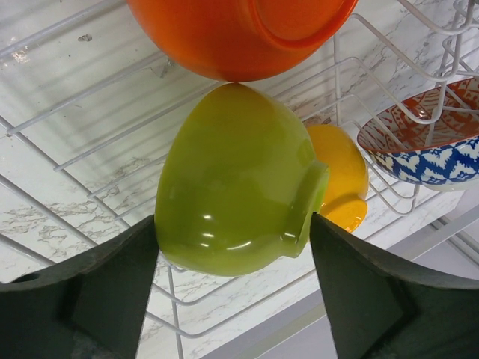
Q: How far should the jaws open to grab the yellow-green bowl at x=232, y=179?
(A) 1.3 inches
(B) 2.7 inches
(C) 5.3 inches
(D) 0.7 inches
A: B
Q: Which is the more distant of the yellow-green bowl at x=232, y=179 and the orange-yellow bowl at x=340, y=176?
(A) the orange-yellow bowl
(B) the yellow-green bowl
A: A
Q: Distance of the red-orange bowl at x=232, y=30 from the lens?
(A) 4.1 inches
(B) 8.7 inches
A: A
